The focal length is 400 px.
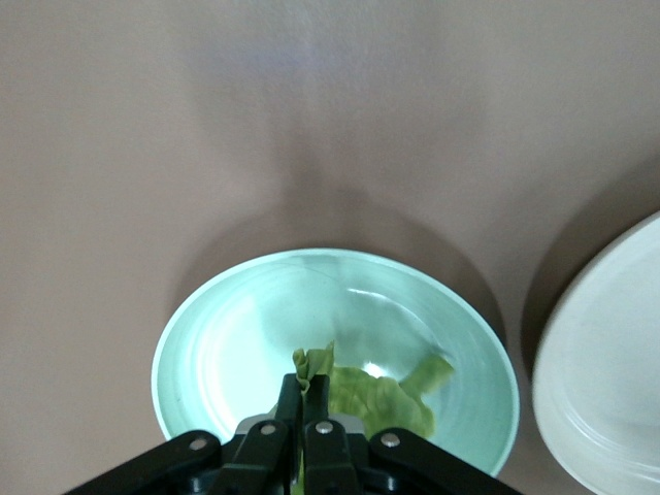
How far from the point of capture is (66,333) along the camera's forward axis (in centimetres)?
23.8

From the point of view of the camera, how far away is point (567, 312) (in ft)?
0.605

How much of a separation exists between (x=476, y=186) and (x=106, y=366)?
237 millimetres

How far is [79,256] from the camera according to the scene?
0.216 m

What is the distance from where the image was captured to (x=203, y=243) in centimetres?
20.7

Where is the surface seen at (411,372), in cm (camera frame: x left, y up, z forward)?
(-4.0, -6.3, 20.2)

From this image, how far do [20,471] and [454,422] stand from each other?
1.019 ft

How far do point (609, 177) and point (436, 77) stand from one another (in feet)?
0.294

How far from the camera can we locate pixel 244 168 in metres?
0.190

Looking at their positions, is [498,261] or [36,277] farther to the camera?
[36,277]

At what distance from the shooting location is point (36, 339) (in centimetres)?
24.2

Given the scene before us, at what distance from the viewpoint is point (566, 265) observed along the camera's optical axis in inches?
7.57

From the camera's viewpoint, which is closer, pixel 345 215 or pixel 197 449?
pixel 197 449

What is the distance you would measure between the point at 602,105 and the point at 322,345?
167mm

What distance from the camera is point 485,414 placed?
0.646 feet

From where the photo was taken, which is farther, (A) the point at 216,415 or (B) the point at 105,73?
(A) the point at 216,415

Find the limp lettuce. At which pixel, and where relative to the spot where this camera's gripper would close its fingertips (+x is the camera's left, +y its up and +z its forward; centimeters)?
[376,392], offset (-3.0, -0.3, 1.0)

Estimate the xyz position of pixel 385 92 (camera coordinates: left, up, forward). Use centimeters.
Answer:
(-2.3, 6.8, 17.2)
